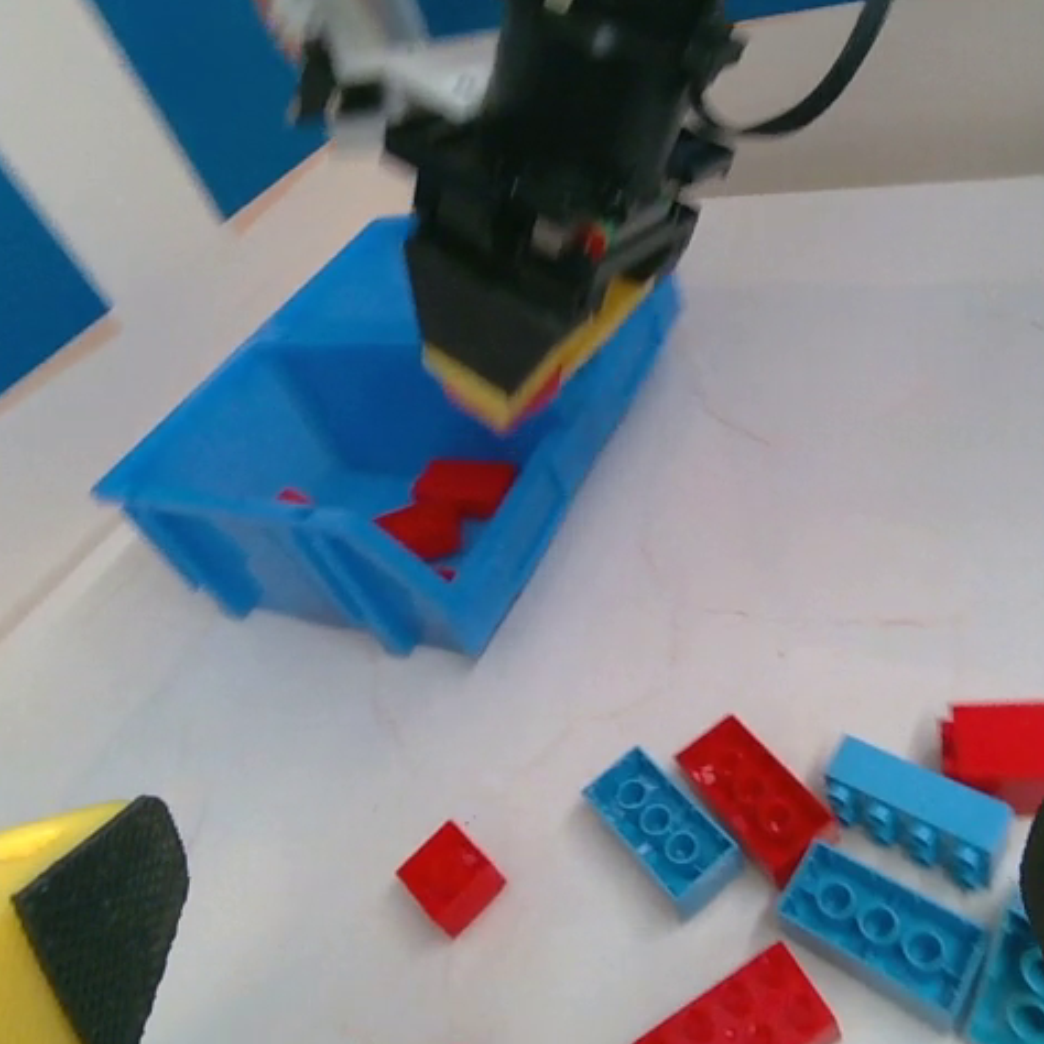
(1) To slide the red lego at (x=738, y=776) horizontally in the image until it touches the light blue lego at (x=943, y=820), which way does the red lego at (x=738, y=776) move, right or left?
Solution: right
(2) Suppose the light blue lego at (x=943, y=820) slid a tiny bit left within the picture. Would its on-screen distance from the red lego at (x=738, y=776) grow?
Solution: no
